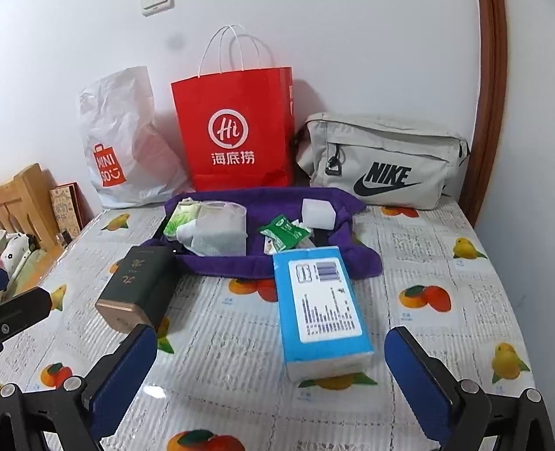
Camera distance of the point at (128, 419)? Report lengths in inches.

8.3in.

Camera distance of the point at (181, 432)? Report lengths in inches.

8.2in.

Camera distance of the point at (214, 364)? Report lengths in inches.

11.0in.

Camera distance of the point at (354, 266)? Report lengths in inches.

14.6in.

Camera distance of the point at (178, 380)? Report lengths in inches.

10.2in.

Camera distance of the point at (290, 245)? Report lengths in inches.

15.3in.

